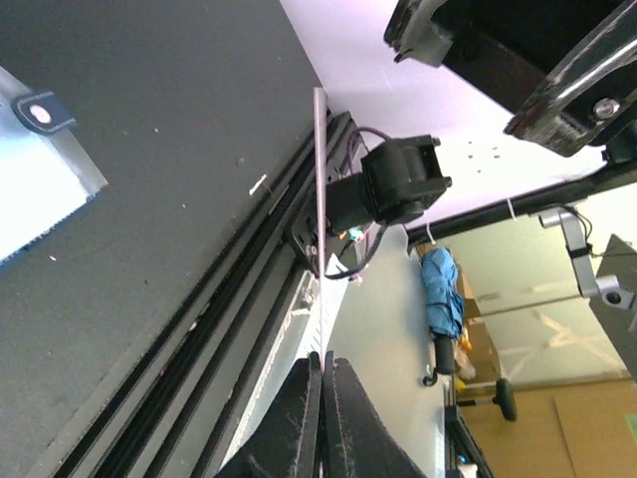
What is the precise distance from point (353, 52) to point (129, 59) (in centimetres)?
46.9

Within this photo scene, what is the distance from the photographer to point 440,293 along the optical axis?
799mm

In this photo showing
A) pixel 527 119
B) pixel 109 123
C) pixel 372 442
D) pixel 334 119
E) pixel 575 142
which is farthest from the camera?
pixel 334 119

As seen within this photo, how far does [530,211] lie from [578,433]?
11.360ft

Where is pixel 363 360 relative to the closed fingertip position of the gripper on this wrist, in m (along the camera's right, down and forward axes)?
(0.055, 0.115, 0.391)

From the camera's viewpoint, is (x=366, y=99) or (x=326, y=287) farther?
(x=366, y=99)

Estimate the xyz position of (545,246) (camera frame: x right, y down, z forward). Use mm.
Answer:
(1826, 34, 3124)

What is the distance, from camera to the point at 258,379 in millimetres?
312

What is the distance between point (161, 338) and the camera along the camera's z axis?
9.88 inches

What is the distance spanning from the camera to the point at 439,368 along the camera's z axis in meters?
0.732

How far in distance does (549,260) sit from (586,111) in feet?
11.572

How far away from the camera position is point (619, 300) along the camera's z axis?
772mm

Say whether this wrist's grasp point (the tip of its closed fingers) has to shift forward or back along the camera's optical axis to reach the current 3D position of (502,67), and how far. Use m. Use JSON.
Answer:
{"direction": "forward", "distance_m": 0.063}

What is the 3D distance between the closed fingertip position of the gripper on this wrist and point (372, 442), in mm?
41

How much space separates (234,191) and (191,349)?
0.493ft

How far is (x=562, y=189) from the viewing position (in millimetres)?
706

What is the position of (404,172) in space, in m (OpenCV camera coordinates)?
(0.088, -0.072, 0.405)

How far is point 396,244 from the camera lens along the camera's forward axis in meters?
0.748

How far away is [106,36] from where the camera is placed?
277 mm

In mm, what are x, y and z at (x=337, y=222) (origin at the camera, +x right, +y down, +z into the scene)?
(22, -23, 467)

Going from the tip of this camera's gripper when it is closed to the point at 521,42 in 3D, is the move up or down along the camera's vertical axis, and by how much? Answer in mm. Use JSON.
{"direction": "up", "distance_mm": 114}

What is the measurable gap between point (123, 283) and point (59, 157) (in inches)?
3.09

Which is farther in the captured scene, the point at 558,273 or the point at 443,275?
the point at 558,273

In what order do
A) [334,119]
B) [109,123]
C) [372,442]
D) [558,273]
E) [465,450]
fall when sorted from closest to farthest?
[372,442]
[109,123]
[334,119]
[465,450]
[558,273]

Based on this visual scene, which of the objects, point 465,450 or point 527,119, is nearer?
point 527,119

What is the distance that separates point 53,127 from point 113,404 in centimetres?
15.0

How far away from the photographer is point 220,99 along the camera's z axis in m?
0.381
